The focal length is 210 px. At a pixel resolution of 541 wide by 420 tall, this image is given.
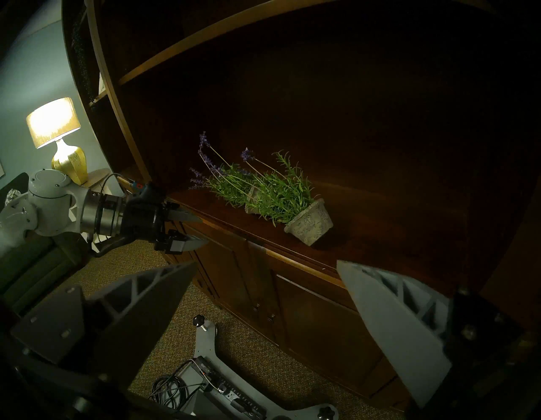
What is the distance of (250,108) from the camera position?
635mm

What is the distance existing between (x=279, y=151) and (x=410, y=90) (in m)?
0.394

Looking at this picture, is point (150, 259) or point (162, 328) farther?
point (150, 259)

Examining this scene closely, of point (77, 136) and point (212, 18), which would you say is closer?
point (212, 18)

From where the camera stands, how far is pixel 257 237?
1.557 ft

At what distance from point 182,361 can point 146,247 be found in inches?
42.69

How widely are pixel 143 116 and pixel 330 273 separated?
0.690 meters

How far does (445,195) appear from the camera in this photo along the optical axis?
0.422 m

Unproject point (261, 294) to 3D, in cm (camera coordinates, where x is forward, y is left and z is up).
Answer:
(60.5, 1.6, -25.7)

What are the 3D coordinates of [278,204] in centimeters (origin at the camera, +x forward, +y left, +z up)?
(39.3, -2.3, 0.7)

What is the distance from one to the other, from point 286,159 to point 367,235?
0.357 meters

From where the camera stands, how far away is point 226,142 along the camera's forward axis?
2.620 ft

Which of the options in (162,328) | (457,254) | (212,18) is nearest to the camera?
(162,328)

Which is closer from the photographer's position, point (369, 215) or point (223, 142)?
point (369, 215)

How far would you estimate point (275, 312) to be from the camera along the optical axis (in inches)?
24.55

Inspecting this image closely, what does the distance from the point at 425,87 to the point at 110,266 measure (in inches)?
85.10

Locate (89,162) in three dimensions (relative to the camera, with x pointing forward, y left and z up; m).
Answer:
(1.718, 1.690, 0.435)

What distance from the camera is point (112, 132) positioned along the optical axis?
0.994 m

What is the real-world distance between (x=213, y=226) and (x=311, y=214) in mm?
292

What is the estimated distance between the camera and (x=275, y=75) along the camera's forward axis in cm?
52.2

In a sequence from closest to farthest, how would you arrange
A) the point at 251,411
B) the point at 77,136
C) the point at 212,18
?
the point at 212,18, the point at 251,411, the point at 77,136

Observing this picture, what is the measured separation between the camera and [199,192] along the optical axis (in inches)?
27.57

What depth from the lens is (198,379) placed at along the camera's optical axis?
2.483 feet
